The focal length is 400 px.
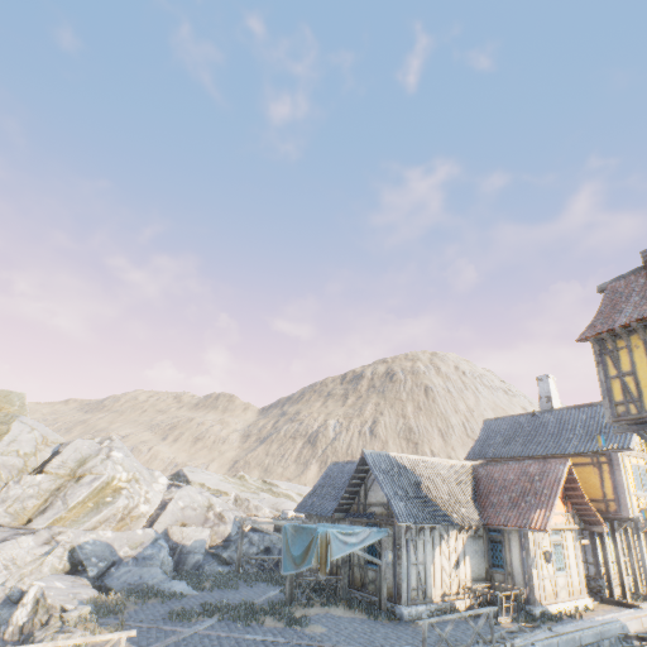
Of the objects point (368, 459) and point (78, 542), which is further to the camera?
point (78, 542)

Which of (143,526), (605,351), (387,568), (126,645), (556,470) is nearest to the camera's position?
(126,645)

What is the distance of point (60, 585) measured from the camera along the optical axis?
15808 mm

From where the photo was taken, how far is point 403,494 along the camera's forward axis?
56.9 feet

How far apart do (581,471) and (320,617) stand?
1516cm

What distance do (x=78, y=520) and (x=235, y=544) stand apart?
8.75 metres

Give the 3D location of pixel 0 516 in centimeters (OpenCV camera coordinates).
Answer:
(-1607, 976, 2073)

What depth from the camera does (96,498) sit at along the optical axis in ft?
76.4

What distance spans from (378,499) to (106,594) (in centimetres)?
1232

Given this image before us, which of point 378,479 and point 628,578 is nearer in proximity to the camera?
point 378,479

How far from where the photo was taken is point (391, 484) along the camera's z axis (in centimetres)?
1752

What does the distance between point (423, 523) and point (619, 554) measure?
10.8m

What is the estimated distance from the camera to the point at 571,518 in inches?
717

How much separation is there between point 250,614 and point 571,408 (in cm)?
2061

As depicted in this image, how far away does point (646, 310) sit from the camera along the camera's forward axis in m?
12.3

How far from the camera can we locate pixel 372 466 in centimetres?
1804

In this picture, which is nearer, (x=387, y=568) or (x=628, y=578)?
(x=387, y=568)

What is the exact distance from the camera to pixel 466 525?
17.3 m

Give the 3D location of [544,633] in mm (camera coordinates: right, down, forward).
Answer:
(7660, 10779, 12960)

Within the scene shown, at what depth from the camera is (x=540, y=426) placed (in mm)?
23989

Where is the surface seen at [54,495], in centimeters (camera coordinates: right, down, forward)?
(-1456, 954, 2248)

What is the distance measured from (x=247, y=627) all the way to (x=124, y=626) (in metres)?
3.92

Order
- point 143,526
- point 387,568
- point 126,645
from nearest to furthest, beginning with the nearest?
point 126,645, point 387,568, point 143,526
